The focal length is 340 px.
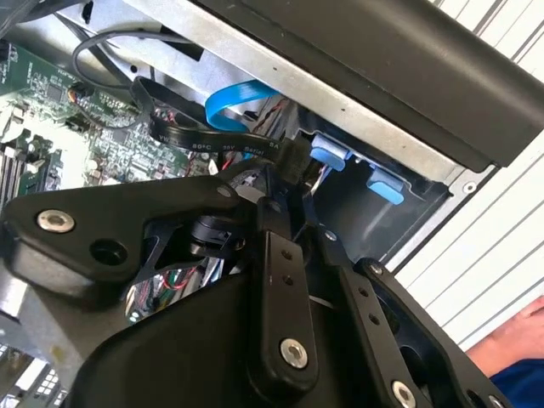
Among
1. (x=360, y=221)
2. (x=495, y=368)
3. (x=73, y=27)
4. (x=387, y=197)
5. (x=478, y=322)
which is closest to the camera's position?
(x=387, y=197)

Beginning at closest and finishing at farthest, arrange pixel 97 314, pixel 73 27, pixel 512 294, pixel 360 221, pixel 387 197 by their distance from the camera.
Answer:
pixel 97 314 < pixel 387 197 < pixel 360 221 < pixel 73 27 < pixel 512 294

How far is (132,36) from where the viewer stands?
0.179 meters

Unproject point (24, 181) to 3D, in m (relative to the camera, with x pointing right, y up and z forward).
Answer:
(-0.217, 0.018, 0.293)

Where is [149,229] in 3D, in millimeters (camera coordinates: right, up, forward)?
(-31, -7, 85)

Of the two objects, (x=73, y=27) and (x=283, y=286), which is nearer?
(x=283, y=286)

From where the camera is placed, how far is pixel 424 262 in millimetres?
355

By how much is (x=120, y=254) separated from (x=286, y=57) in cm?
8.2

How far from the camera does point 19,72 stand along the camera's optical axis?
27.2cm

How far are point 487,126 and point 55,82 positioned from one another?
0.306m

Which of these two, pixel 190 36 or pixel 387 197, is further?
pixel 387 197

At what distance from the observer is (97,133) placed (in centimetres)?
29.0

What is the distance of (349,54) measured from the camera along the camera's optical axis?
111 millimetres

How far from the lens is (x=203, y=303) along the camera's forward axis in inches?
2.98

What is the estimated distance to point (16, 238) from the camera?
6.2 centimetres

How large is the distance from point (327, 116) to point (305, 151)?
1.6 cm

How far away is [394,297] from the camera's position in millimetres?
108

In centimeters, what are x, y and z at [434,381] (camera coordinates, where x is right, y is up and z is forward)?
(4.3, -4.7, 8.8)

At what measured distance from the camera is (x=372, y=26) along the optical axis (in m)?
0.108

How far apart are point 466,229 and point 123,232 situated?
0.343 m

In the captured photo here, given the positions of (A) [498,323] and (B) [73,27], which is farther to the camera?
(A) [498,323]

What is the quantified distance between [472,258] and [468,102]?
0.935ft

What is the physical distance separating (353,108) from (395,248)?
0.239 ft
